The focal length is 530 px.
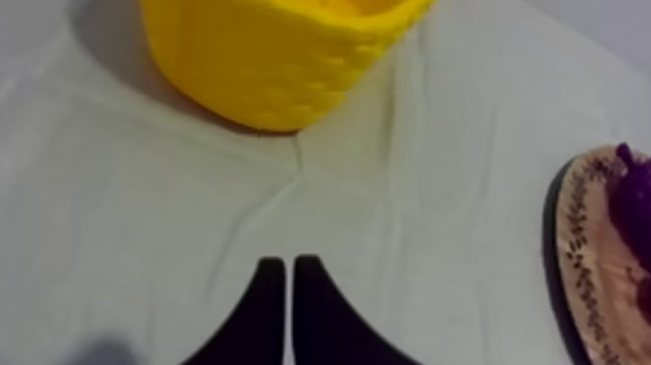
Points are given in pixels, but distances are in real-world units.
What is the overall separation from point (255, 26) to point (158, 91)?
117 millimetres

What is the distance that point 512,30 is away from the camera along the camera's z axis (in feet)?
1.883

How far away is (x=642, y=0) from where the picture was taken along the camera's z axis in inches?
23.44

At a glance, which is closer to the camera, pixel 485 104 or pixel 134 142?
pixel 134 142

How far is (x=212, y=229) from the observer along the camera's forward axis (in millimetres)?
304

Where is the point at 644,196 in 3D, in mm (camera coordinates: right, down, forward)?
(281, 13, 396)

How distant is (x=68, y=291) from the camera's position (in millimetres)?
250

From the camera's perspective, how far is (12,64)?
0.326 m

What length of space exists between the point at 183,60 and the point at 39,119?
10.6 cm

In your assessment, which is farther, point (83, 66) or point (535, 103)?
point (535, 103)

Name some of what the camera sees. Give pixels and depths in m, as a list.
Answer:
- basket (288, 22): 0.265 m

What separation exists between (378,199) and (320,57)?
0.378 ft

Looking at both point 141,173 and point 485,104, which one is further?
point 485,104

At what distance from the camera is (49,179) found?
287 millimetres

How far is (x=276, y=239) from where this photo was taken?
314 mm

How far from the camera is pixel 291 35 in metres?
0.273

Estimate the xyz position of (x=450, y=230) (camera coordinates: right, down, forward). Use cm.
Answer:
(8.8, 3.4, 36.2)

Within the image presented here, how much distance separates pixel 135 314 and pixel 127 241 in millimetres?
46
